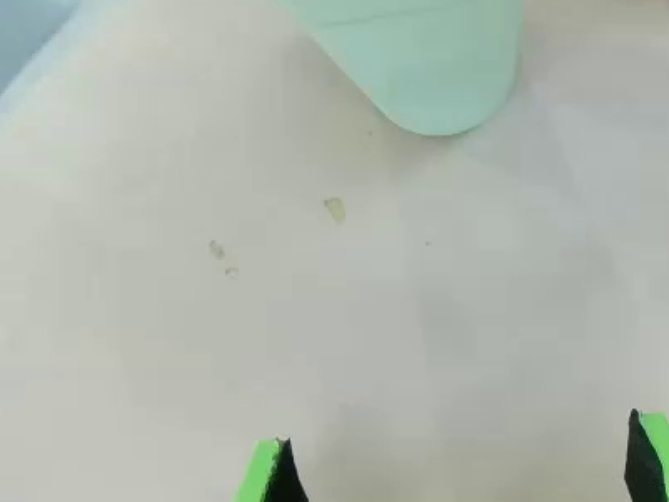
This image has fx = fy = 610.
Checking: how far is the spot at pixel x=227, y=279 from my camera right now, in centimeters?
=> It's about 27.3 cm away.
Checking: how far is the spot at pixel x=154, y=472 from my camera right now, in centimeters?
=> It's about 27.2 cm away.
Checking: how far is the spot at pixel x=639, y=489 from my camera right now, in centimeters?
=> It's about 11.0 cm away.
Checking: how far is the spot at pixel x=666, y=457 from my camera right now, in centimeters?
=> It's about 10.1 cm away.
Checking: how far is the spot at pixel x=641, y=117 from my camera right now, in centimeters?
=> It's about 22.7 cm away.
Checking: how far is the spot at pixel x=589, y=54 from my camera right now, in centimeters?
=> It's about 23.8 cm away.
